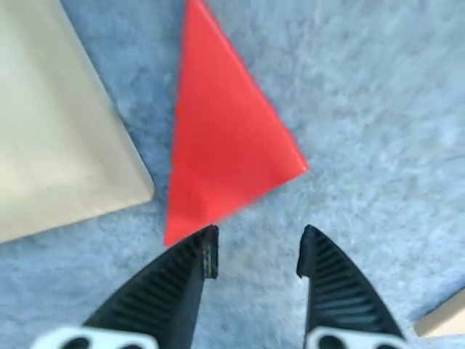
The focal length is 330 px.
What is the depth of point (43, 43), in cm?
10.0
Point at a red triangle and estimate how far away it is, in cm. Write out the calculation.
Position in the image: (235, 152)
Opposite edges: (175, 121), (287, 131)
Size in the image = √((287 − 175)² + (131 − 121)²) = 112 px
Physical size ≈ 4.0 cm
Distance from the camera = focal length × physical size ÷ size in the image = 330 × 4.0 ÷ 112 = 11.8 cm
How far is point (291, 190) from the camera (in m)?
0.133
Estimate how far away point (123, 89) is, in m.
0.114
